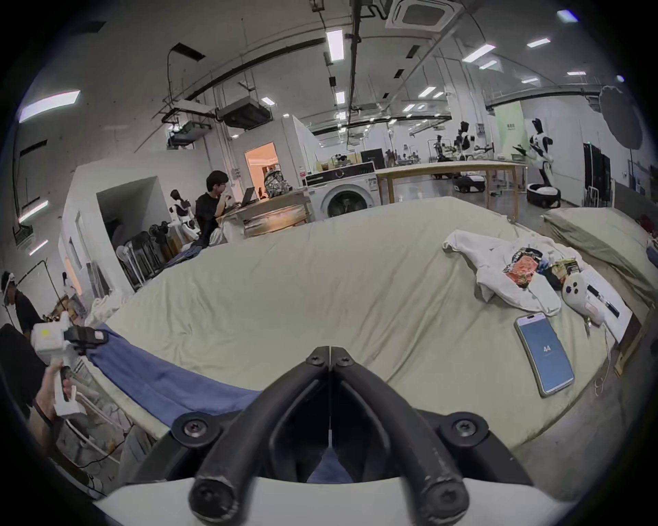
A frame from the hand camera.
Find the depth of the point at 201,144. 4827 mm
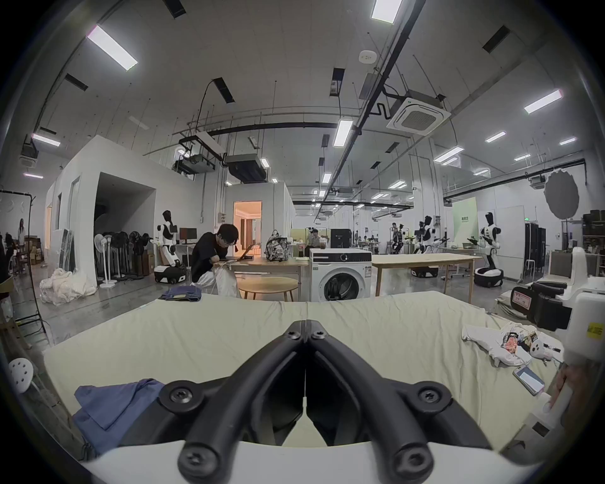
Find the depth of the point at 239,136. 6319 mm
